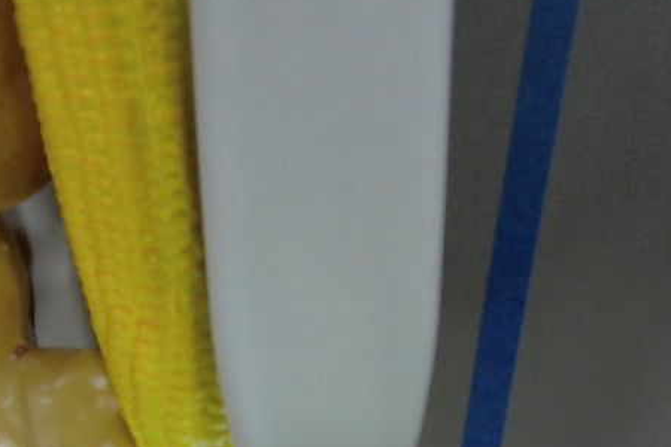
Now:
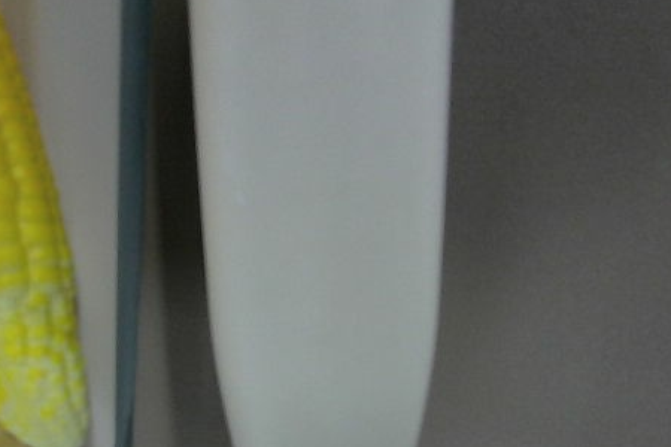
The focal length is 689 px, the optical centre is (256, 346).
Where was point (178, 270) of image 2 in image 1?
hidden
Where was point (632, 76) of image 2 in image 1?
out of view
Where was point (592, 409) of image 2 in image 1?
out of view
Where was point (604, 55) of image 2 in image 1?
out of view
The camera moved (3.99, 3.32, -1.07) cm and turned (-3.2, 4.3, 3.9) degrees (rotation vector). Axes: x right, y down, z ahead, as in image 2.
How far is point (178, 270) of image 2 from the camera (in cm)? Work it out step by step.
In image 1: hidden, so can't triangulate
Depth ≈ 20.5 cm
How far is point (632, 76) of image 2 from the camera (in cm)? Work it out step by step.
In image 1: out of view, so can't triangulate
Depth ≈ 16.9 cm
